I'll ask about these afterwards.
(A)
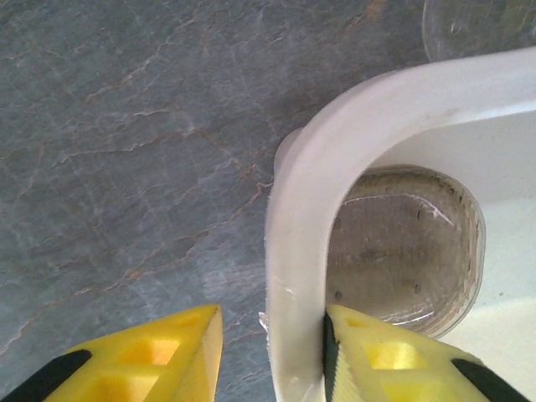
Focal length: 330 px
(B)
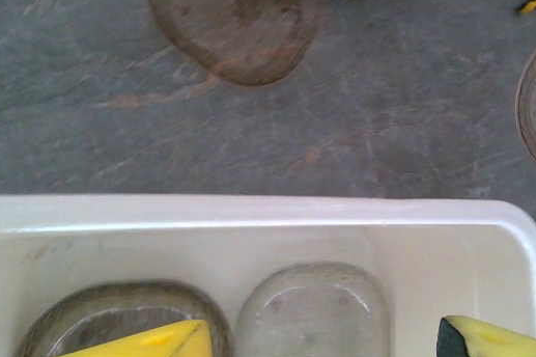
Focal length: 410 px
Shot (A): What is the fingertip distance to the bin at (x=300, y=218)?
Close to 32 mm.
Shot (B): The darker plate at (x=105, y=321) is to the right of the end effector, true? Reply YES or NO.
NO
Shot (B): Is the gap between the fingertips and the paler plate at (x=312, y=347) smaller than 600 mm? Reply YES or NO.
YES
